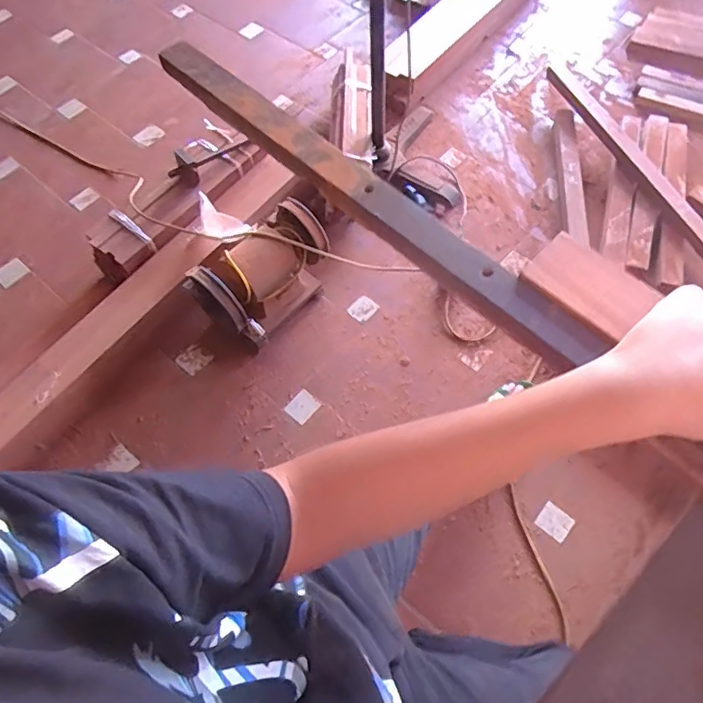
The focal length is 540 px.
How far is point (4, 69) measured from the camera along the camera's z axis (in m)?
1.987

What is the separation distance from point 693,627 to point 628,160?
62.29 inches

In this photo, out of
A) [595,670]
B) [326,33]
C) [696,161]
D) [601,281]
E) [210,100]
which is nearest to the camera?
[595,670]

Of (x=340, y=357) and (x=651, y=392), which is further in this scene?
(x=340, y=357)

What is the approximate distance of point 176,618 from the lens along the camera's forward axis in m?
0.267

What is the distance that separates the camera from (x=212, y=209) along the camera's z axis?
4.421 ft

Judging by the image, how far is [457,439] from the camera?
339 millimetres

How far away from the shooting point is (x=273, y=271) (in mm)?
1293

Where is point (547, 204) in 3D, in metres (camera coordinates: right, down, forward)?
(0.577, -0.433, 1.599)

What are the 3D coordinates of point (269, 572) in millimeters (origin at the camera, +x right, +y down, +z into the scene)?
(-51, 137, 335)

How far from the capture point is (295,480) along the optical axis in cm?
36.7

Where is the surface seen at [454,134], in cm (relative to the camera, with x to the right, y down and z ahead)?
(32.9, -69.3, 174.2)

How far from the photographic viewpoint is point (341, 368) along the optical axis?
1345 millimetres

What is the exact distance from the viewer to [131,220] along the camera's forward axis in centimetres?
138.7

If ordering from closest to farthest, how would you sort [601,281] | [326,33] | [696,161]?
[601,281] < [696,161] < [326,33]

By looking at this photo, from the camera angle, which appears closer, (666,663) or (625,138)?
(666,663)

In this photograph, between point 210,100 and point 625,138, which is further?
point 625,138

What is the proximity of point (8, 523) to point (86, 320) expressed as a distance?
3.902ft

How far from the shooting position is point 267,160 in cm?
150.8

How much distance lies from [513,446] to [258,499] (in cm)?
16.6

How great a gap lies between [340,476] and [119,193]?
1.641 m

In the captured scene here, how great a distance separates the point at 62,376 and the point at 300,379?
1.768 ft

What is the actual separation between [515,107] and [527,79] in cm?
17.7
